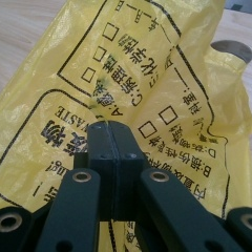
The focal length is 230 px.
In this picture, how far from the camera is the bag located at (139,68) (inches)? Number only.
5.0
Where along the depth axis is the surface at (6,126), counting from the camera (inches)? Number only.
4.3
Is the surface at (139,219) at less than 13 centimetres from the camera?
yep
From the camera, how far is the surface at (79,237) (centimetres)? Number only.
4.7
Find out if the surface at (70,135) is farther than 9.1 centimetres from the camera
yep
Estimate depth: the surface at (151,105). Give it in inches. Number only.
5.6
